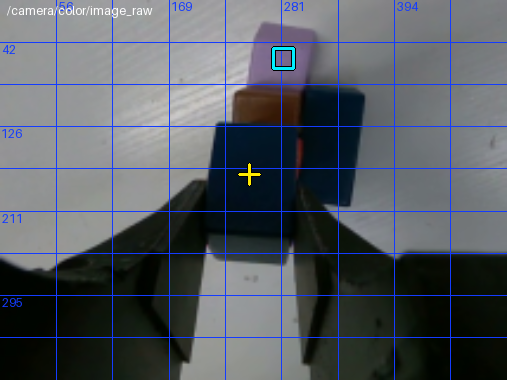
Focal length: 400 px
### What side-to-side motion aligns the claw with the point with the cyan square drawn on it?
1.4 centimeters to the right

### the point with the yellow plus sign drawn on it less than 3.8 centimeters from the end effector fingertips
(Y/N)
Y

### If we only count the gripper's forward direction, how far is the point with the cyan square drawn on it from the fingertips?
approximately 7.9 centimeters

